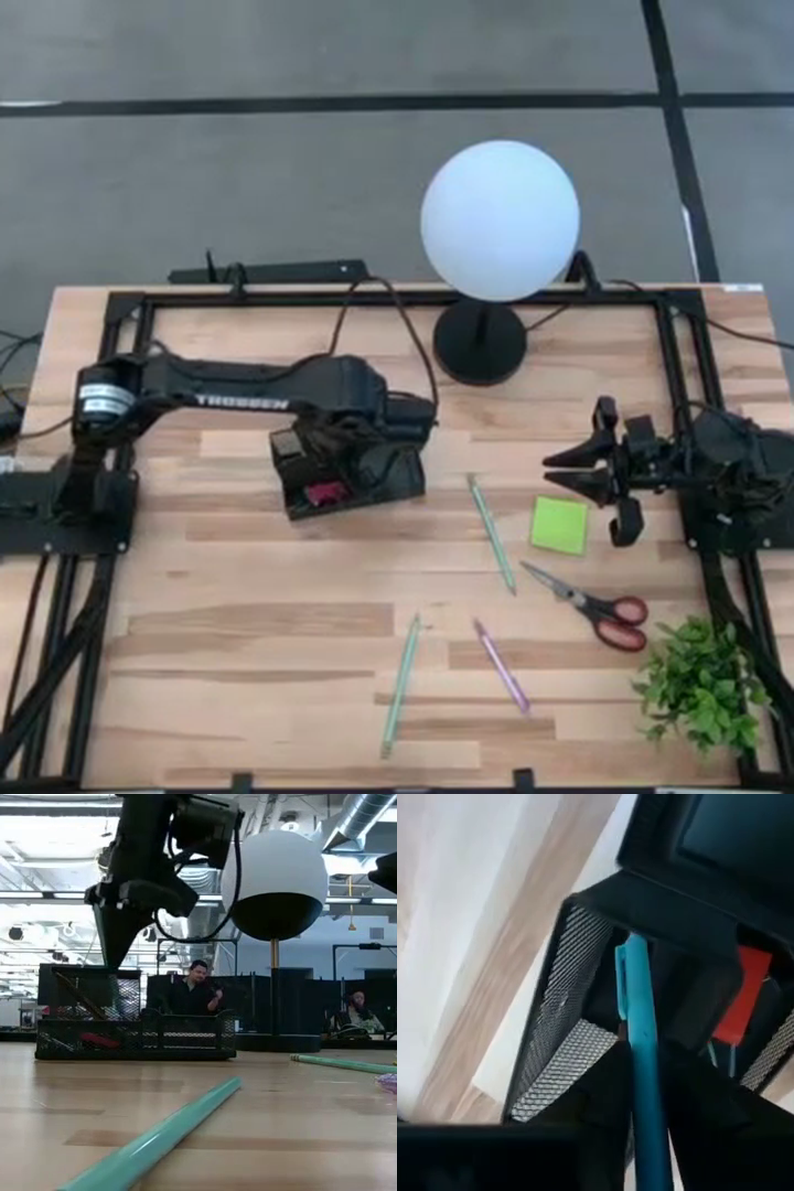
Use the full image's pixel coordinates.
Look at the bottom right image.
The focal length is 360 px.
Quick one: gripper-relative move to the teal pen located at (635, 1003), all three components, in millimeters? left: 5 mm / up: 20 mm / back: 4 mm
